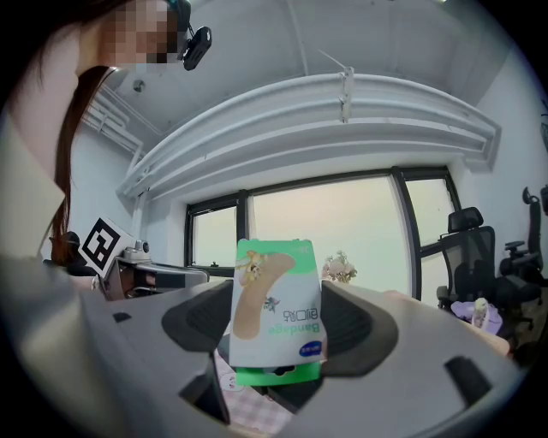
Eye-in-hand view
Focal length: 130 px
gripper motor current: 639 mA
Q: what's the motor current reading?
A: 639 mA
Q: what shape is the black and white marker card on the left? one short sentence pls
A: It's a square, tilted onto one corner.
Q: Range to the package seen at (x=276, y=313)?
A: 8 cm
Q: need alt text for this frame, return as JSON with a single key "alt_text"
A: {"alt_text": "Fisheye wrist-camera view of a gripper holding a green and white bandage packet in a room with large windows and office chairs"}
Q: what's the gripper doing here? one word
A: Holding
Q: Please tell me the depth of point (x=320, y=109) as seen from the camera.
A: 73 cm
